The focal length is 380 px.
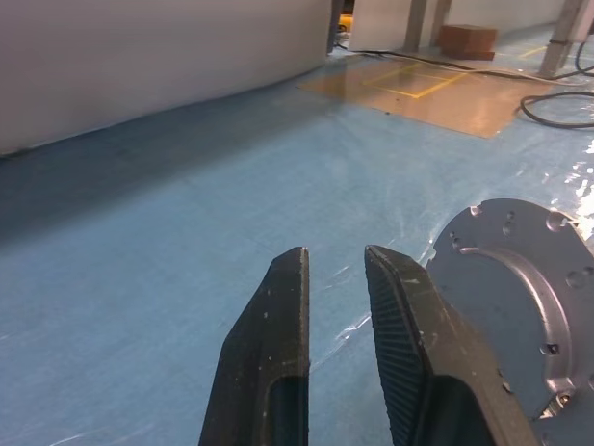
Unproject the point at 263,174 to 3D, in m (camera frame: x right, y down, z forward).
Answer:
(-0.037, -0.052, 0.416)

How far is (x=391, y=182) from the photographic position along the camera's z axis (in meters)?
0.40

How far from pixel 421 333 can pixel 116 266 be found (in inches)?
10.95

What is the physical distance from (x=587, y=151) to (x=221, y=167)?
1.446 ft

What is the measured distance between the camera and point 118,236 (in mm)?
323

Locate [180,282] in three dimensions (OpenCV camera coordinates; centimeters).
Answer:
(-8.4, 4.4, 27.4)

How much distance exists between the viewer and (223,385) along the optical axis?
0.199ft

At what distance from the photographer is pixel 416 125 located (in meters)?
0.54

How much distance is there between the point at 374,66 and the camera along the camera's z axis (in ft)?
2.78

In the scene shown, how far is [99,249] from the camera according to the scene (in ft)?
1.01

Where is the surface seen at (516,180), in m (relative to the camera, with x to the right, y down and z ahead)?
(0.232, -0.045, 0.398)

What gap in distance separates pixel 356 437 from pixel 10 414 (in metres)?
0.18

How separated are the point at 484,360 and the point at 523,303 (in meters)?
0.07

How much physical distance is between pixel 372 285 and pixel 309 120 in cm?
49.2

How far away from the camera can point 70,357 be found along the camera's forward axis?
8.72 inches

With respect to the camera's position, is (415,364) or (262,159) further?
(262,159)

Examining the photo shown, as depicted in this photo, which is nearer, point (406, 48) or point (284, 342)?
point (284, 342)

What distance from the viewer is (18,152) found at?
1.484 ft

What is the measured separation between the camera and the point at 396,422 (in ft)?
0.23

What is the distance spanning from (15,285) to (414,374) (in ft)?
1.02

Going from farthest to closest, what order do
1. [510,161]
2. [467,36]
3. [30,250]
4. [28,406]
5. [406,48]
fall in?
1. [406,48]
2. [467,36]
3. [510,161]
4. [30,250]
5. [28,406]

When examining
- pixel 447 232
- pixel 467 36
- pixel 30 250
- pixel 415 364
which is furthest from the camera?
pixel 467 36

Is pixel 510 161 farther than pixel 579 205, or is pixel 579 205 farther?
pixel 510 161
